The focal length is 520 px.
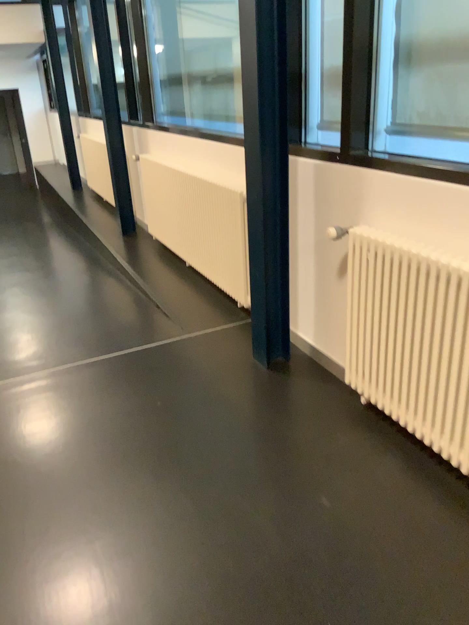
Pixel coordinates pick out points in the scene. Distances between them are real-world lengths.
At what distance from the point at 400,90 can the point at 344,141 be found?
30 centimetres

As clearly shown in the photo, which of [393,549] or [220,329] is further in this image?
[220,329]

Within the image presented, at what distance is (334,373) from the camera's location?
274 centimetres

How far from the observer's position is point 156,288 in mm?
4090

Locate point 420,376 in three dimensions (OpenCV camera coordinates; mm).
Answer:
(697, 263, 1945)

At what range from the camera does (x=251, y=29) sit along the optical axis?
87.4 inches

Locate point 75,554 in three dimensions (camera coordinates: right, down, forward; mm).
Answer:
(-532, 839, 1758)

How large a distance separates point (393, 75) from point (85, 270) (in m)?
3.55

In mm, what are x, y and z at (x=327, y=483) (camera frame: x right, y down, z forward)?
(361, 684, 2002)

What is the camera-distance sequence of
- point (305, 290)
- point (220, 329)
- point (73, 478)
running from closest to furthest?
1. point (73, 478)
2. point (305, 290)
3. point (220, 329)

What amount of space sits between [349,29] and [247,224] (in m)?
1.03

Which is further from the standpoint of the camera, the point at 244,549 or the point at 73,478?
the point at 73,478

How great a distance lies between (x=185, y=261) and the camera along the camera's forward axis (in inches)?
171

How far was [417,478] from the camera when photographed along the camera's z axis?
199 centimetres

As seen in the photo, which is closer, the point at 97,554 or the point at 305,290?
the point at 97,554

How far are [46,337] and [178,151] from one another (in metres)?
1.80

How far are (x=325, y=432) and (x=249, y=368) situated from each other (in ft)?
2.28

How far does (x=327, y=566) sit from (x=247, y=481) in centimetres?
48

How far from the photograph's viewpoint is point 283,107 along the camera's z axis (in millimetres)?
2367

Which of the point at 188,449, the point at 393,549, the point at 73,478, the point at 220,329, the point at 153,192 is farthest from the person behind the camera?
the point at 153,192

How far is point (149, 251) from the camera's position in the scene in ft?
16.2

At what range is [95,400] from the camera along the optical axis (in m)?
2.65

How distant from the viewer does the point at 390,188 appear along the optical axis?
2033 millimetres
